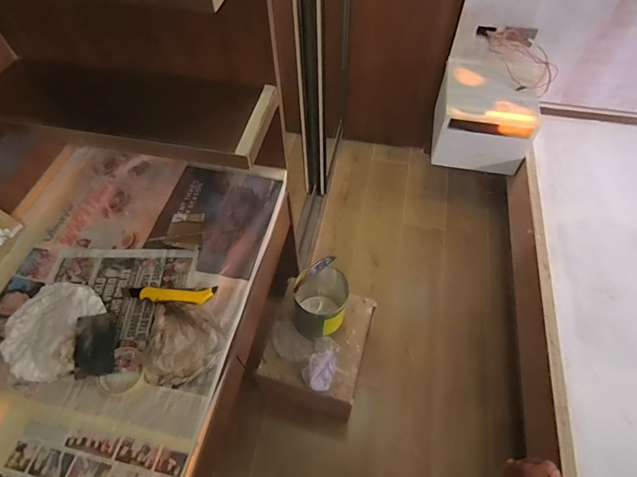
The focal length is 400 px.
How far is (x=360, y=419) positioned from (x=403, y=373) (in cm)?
22.4

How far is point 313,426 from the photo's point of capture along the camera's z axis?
1411 millimetres

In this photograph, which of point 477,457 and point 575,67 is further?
point 575,67

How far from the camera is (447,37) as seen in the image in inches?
62.30

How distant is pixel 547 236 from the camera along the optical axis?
138.0 cm

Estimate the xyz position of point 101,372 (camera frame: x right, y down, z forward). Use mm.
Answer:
(-388, 241, 707)

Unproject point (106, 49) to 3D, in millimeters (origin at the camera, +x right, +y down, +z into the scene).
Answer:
(-437, -390, 815)

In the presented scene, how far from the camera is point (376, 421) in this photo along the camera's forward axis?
1.397 meters

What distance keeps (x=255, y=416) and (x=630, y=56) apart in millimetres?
1893

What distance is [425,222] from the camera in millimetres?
1896

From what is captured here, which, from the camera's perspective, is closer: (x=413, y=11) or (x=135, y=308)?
(x=135, y=308)

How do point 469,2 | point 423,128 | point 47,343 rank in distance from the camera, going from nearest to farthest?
point 47,343, point 469,2, point 423,128

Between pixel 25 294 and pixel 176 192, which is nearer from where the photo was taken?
pixel 25 294

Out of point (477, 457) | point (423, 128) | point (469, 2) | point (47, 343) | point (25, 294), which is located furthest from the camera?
point (423, 128)

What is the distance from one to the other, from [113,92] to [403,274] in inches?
50.78

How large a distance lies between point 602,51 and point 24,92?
72.62 inches

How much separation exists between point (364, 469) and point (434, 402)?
33.4 centimetres

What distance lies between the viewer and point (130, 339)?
76.1 cm

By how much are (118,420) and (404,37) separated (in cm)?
161.2

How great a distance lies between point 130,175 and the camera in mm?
1002

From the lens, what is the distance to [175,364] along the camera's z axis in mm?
728

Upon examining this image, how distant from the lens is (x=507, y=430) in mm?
1303

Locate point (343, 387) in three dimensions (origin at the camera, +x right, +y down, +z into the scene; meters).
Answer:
(0.075, 0.445, 1.180)
